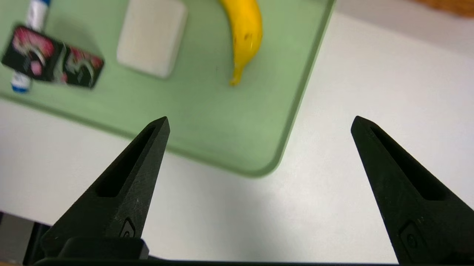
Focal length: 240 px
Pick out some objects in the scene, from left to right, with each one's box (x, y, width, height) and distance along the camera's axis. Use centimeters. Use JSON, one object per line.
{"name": "green tray", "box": [0, 0, 334, 176], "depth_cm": 29.9}
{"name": "blue and white marker", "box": [11, 0, 39, 93], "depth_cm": 27.0}
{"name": "white plastic box", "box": [117, 0, 70, 78], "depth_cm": 26.2}
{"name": "yellow banana", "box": [220, 0, 43, 86], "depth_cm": 25.6}

